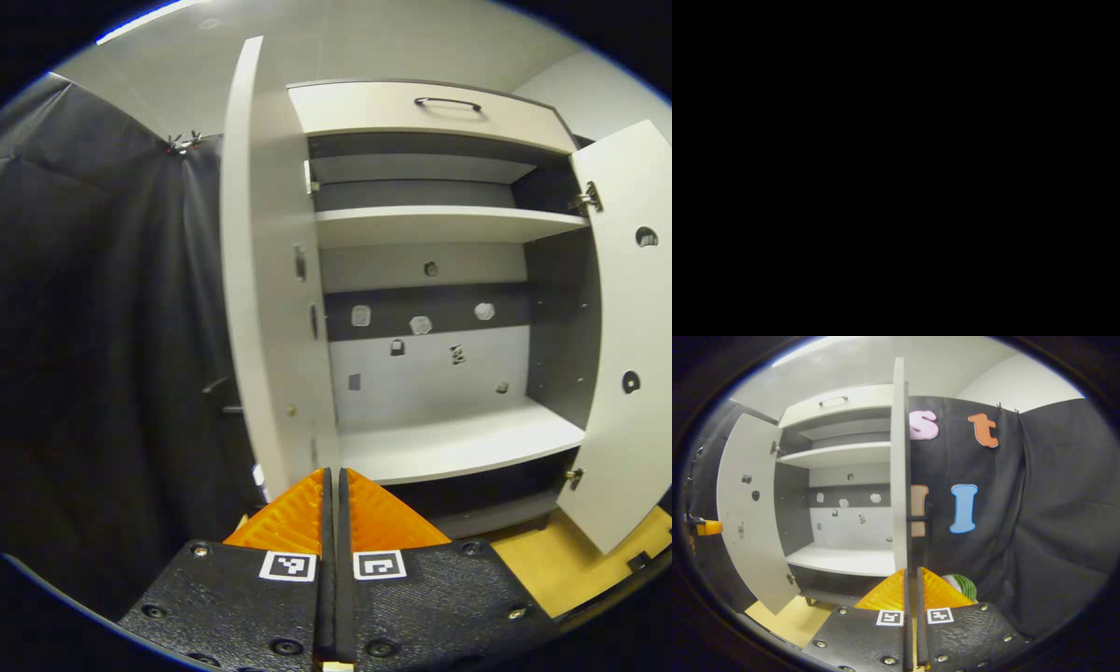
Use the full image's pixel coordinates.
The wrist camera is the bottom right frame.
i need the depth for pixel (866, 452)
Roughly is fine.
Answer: 379 millimeters
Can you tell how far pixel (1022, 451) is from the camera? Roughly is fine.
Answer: 480 millimeters
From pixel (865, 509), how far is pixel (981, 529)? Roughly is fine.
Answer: 548 millimeters
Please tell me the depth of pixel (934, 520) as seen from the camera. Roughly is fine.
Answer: 662 millimeters
